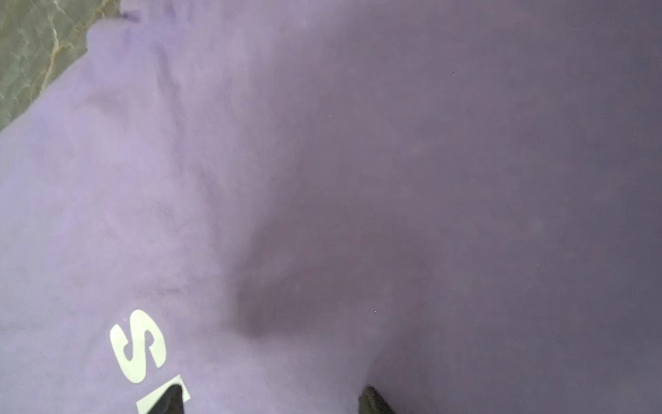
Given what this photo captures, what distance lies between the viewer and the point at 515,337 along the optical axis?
9.1 centimetres

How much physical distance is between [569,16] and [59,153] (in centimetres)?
20.4

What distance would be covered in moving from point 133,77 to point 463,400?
0.551 ft

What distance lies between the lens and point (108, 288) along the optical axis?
0.127 metres

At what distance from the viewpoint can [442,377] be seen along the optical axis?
0.312 feet

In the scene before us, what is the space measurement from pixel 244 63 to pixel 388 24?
5.0cm

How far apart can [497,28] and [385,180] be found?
0.150 feet

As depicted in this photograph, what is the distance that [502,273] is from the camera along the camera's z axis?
0.092 meters

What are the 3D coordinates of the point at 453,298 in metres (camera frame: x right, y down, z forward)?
(0.034, 0.025, 0.095)

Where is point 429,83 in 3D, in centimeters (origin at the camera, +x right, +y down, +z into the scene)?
(2.7, -3.3, 9.7)

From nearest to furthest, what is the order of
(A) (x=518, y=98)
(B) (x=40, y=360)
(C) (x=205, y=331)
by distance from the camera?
(A) (x=518, y=98)
(C) (x=205, y=331)
(B) (x=40, y=360)

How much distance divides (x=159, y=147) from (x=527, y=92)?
0.414 ft

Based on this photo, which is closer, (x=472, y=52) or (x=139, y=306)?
(x=472, y=52)

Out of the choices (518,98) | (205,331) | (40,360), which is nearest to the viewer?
(518,98)

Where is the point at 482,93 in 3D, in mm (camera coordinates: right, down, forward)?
(40, -29, 95)

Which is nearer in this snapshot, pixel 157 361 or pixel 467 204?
pixel 467 204

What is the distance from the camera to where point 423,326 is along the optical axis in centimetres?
9.7

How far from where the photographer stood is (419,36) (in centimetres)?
9.8

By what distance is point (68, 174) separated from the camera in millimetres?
134

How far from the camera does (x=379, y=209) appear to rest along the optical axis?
100 mm

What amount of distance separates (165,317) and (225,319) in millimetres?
32

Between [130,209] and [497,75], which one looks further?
[130,209]

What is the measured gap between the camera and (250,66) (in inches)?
4.37
